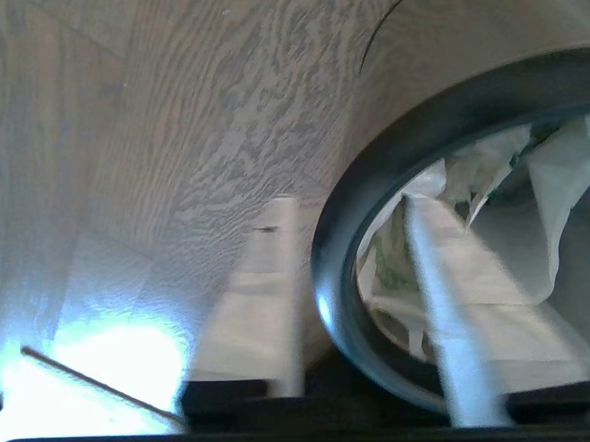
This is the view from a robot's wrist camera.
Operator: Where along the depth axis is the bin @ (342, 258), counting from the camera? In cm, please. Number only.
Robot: 16.4
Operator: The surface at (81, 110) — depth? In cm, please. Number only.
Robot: 57.1
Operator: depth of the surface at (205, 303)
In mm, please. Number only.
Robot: 731
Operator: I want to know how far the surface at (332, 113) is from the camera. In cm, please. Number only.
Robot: 49.1
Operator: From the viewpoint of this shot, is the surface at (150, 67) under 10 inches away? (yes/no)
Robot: no
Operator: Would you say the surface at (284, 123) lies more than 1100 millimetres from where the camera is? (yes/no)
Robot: no
